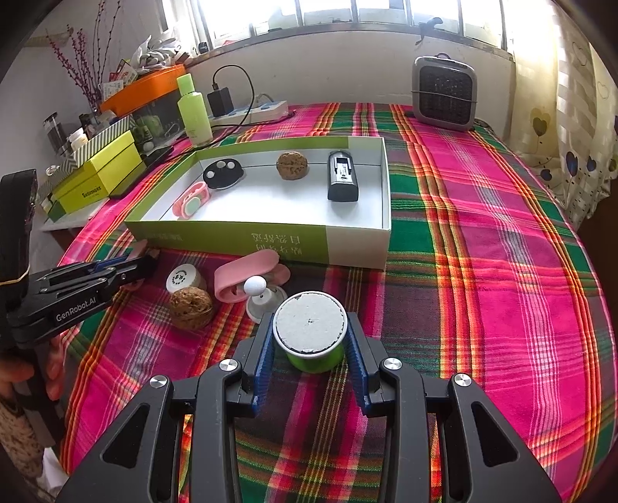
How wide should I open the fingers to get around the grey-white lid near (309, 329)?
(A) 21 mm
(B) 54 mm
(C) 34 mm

(C)

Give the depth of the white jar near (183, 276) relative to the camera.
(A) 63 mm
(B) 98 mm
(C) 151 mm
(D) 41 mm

(C)

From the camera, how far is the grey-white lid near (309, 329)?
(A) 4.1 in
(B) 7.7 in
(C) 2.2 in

(A)

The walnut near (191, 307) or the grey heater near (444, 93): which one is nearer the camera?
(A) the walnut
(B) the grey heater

(A)

